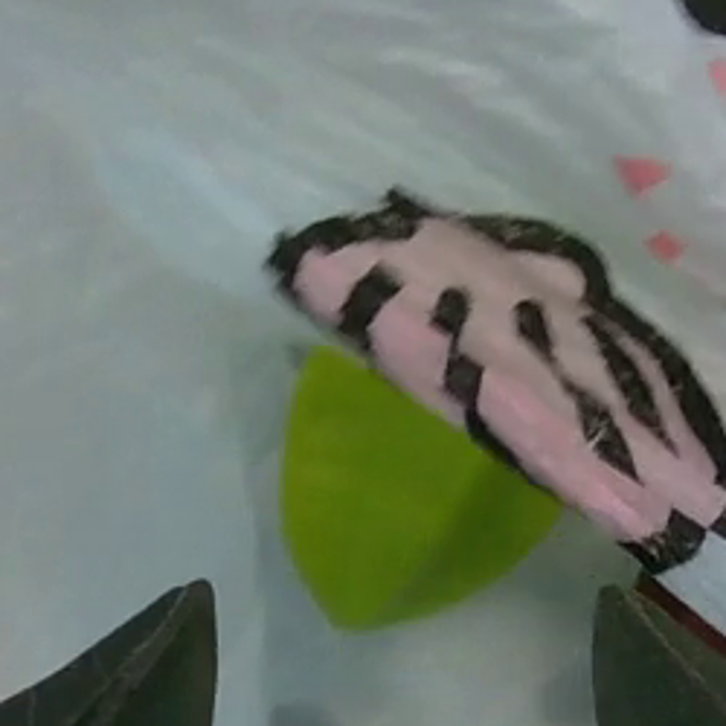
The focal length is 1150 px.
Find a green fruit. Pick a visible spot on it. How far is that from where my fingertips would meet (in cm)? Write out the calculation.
Where the fingertips would meet: at (401, 617), depth ≈ 14.9 cm
Green fruit: at (384, 506), depth ≈ 21.1 cm
Forward = object depth − fingertip depth = 21.1 − 14.9 = 6.2 cm
Right of the fingertips ≈ -0.4 cm
Down from the fingertips ≈ -1.3 cm
Distance = √(forward² + right² + down²) = √(6.2² + (-0.4)² + (-1.3)²) = 6.3 cm
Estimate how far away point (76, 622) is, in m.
0.24
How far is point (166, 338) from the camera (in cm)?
23.9
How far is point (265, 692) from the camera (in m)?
0.24
